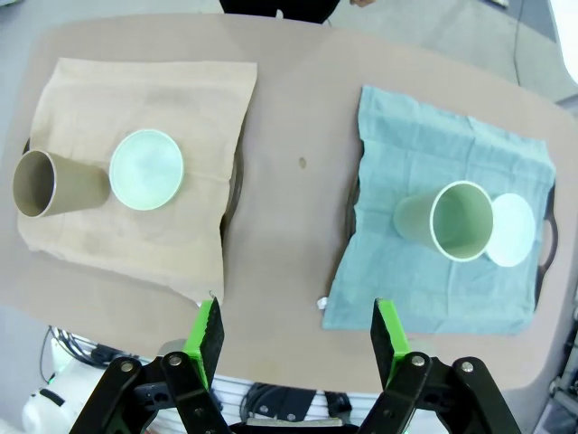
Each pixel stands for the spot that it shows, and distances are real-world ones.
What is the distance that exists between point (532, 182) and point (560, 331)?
1.671m

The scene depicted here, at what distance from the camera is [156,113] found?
46.8 centimetres

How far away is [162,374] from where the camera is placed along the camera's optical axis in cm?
9.4

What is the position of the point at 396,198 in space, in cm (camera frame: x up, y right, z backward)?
(3.9, 15.8, -48.3)

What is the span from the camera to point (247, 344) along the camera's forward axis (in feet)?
1.613

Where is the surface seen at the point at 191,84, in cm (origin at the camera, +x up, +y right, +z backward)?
(21.7, -15.8, -46.3)

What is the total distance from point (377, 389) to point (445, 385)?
1.567 ft

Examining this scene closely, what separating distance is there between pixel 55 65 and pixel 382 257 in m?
0.693

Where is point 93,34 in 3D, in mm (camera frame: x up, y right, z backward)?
(355, -376, -462)

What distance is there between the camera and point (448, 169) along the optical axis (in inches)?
18.96

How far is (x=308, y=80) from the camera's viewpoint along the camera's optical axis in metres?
0.479

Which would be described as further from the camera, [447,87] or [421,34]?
[421,34]

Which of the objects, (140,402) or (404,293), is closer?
(140,402)

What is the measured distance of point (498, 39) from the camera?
1364 mm

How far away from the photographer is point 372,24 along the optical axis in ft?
4.398

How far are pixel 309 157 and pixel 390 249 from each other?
185 millimetres

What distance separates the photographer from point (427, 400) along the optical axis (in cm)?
9.6

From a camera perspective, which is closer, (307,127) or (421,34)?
(307,127)

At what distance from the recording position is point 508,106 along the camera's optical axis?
0.490m

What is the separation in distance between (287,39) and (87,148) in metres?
0.379

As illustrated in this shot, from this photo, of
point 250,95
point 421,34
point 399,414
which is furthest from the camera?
point 421,34

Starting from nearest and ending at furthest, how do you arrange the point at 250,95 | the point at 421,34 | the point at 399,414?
the point at 399,414, the point at 250,95, the point at 421,34

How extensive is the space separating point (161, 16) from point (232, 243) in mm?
420
